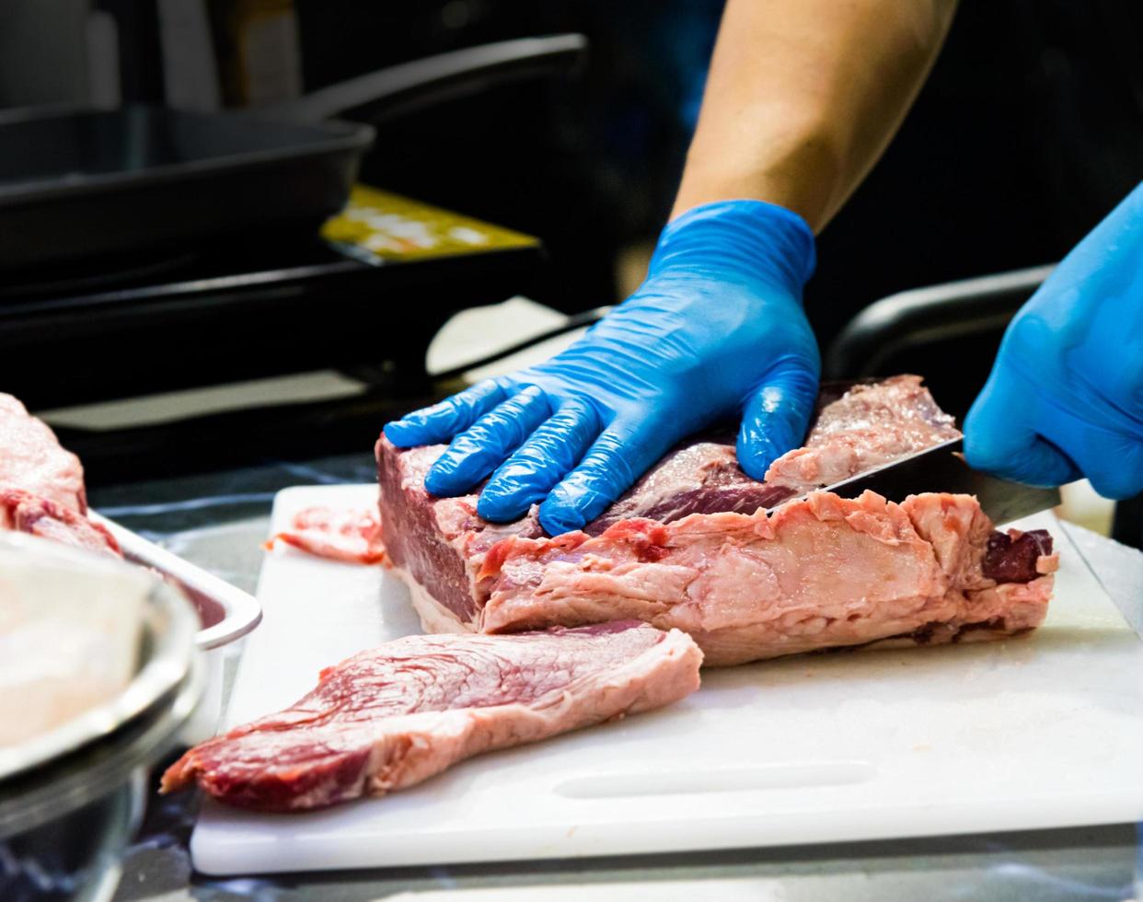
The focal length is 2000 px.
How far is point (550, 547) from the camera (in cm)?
73.1
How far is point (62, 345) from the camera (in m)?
0.915
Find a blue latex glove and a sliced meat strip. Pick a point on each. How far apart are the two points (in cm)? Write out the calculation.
Blue latex glove: at (646, 375), depth ≈ 82.3 cm
Sliced meat strip: at (437, 709), depth ≈ 67.2 cm
Offset in the image plane ≈ 14.0 cm
Depth offset = 82.3 - 67.2 = 15.1 cm
Straight-line distance = √(offset in the image plane² + depth offset²) = √(14.0² + 15.1²) = 20.6 cm
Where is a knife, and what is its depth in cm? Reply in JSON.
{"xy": [951, 480], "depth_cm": 77.1}
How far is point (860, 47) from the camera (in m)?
0.965
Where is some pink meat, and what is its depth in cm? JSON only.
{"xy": [665, 500], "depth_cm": 76.8}
